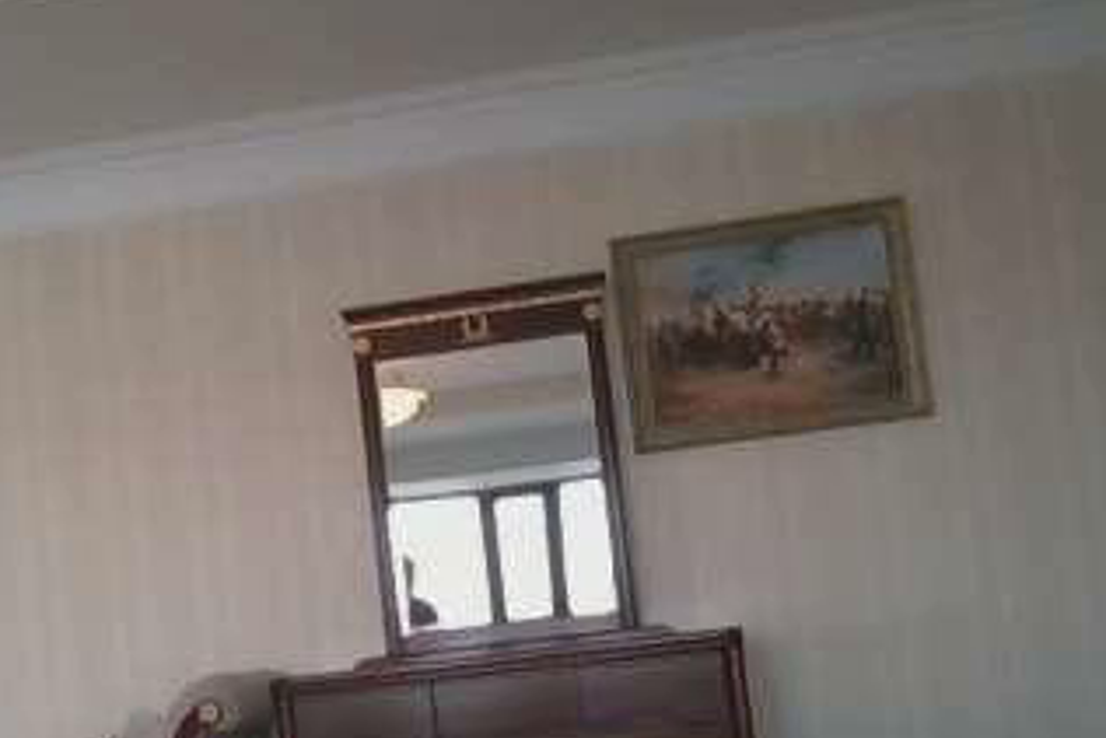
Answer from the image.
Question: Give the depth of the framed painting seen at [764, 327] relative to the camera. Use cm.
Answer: 370.8 cm.

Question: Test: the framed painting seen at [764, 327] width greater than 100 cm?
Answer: Nope.

